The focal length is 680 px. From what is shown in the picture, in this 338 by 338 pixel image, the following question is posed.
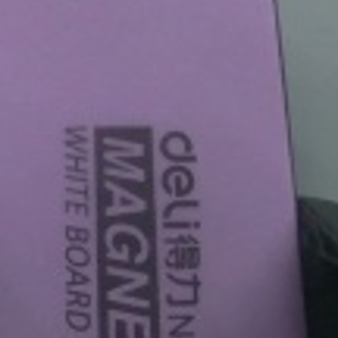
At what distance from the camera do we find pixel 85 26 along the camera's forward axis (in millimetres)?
88

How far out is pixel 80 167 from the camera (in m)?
0.08

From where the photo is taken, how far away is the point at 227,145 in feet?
0.28

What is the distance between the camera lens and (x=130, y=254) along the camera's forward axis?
0.265ft

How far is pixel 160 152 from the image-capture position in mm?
85

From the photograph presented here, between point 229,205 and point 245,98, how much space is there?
14 millimetres

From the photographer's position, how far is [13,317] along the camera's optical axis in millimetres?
78

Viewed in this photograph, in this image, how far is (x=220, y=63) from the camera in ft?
0.29

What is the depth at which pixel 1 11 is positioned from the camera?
8.8 centimetres

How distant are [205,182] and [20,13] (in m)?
0.03

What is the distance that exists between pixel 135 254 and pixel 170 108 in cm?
1.9

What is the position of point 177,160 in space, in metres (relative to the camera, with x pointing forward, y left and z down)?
(0.085, -0.001, -0.001)

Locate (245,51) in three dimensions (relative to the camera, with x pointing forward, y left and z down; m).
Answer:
(0.091, -0.009, -0.015)

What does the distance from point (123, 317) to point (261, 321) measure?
1.6 centimetres

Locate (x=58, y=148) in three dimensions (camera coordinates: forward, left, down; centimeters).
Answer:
(8.4, 1.4, -0.2)

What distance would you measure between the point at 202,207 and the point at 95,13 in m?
0.03

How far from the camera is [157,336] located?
7.9 centimetres
